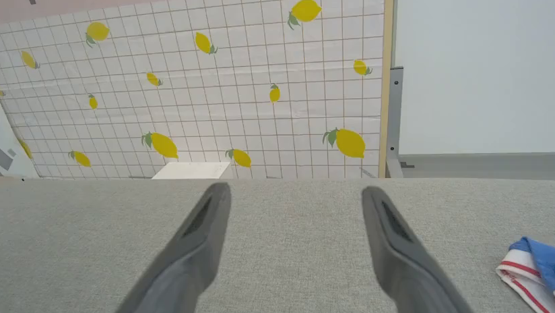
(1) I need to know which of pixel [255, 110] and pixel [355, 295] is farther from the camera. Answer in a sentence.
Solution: Pixel [255, 110] is the farther one.
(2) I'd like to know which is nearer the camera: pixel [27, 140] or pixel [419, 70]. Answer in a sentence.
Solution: Pixel [419, 70] is closer to the camera.
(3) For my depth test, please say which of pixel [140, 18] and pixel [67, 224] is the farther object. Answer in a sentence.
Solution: That's pixel [140, 18].
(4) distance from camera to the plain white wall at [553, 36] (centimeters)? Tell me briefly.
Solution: 90.3 centimetres, roughly.
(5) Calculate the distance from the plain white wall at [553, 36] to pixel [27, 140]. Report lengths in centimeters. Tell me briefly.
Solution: approx 173.8 centimetres
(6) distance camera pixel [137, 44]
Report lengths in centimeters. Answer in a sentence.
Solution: It's about 95.8 centimetres away.
